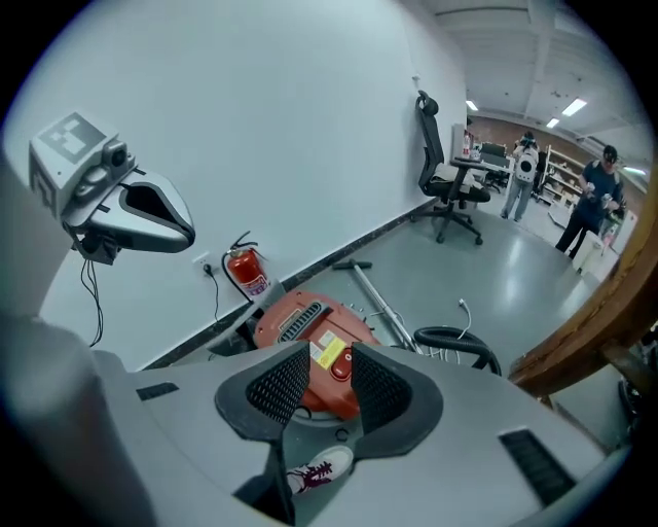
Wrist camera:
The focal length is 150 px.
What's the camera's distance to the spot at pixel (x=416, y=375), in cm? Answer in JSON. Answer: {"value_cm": 6.0}
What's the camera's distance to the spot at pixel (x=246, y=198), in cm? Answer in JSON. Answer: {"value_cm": 58.4}
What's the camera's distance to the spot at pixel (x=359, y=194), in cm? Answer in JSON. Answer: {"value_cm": 94.3}
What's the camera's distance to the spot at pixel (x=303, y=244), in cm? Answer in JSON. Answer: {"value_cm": 87.7}
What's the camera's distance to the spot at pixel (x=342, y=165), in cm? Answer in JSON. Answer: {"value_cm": 77.4}
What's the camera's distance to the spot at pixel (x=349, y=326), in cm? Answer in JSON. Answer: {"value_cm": 30.2}
